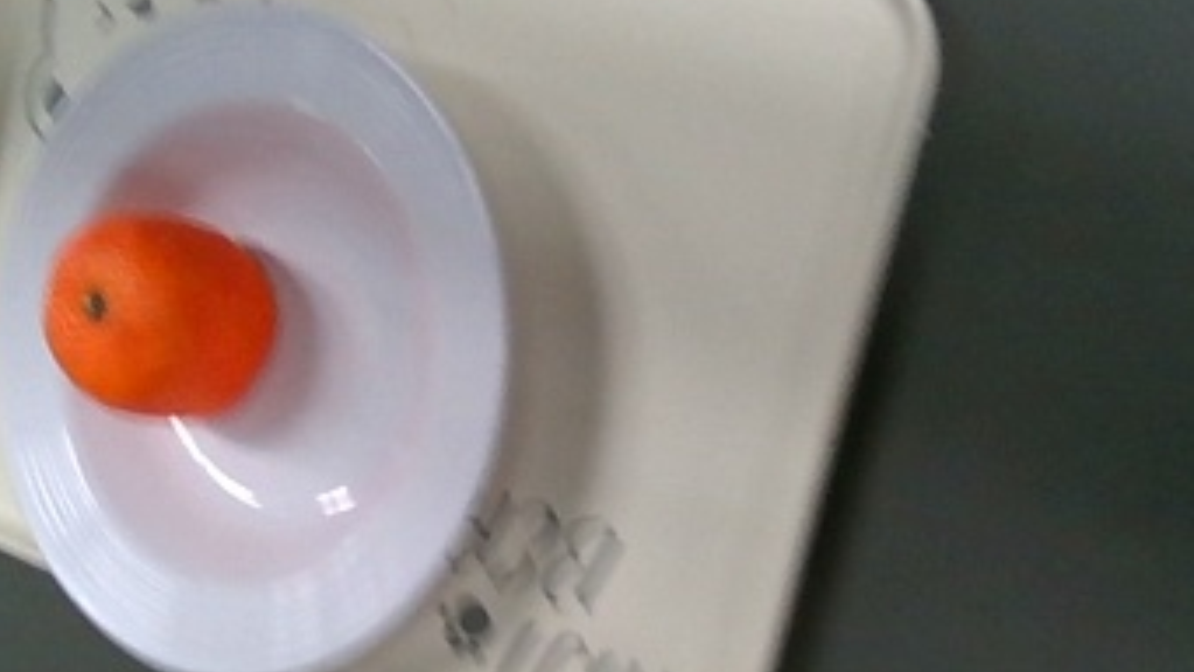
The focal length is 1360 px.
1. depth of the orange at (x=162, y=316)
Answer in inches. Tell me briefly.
Maybe 17.0 inches.
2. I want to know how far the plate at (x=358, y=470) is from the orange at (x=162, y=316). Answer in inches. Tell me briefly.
Around 3.2 inches.
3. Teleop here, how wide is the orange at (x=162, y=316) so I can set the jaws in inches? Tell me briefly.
About 2.9 inches.
